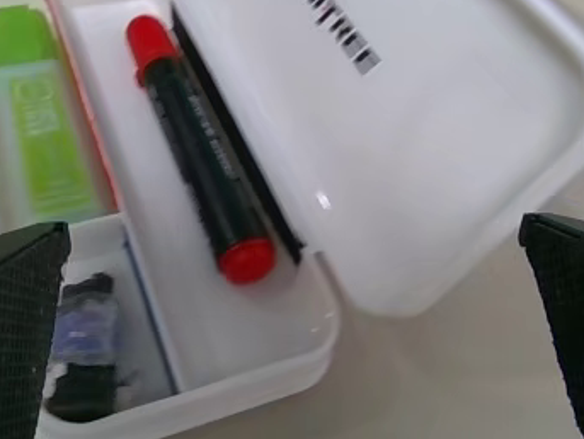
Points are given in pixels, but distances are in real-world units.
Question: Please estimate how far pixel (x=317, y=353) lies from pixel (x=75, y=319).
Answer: 6.6 centimeters

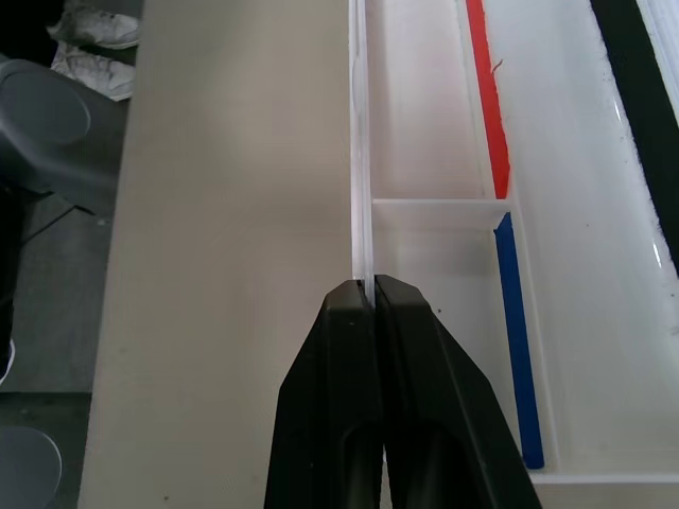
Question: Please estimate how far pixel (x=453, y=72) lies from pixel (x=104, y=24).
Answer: 113.1 centimeters

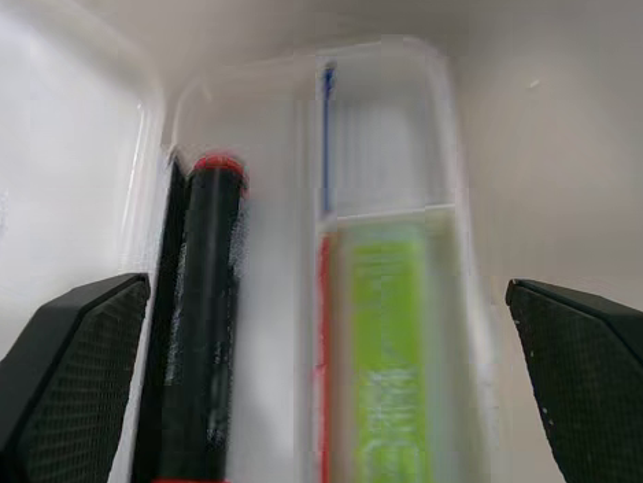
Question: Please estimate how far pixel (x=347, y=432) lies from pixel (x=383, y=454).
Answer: 1.1 centimeters

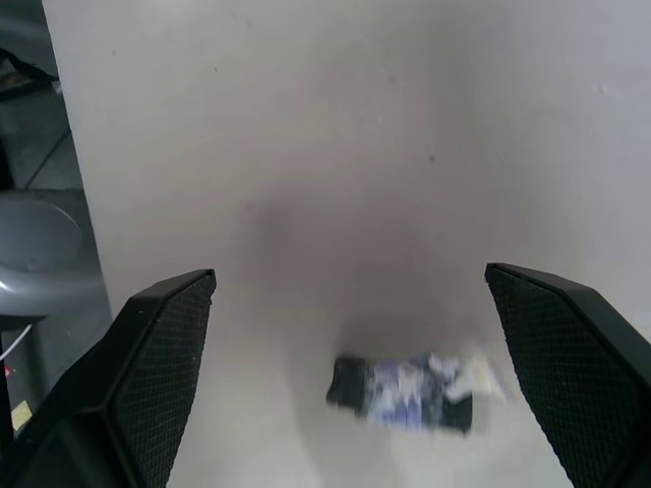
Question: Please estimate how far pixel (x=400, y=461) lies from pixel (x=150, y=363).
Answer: 9.9 centimeters

